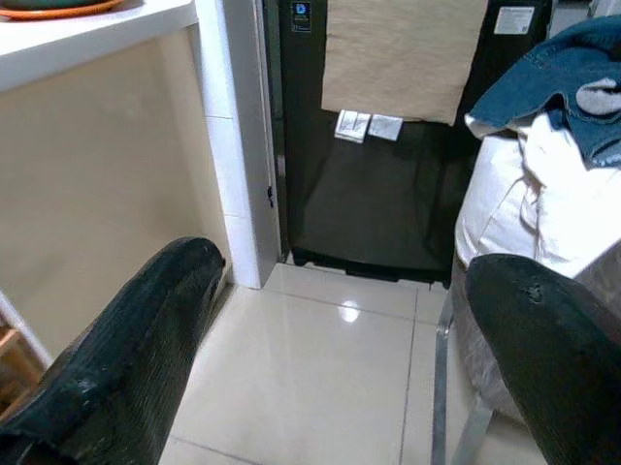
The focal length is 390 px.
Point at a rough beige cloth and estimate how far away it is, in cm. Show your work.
Position in the image: (400, 55)
Edge pixels: (326, 53), (470, 62)
Apparent size = √((470 − 326)² + (62 − 53)²) = 144 px
True size ≈ 29.3 cm
Depth = focal length × true size ÷ apparent size = 390 × 29.3 ÷ 144 = 79.4 cm
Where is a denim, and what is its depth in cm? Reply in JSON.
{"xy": [572, 60], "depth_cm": 51.1}
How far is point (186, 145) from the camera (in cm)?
82.5
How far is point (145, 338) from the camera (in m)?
0.06
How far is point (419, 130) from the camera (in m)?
0.89
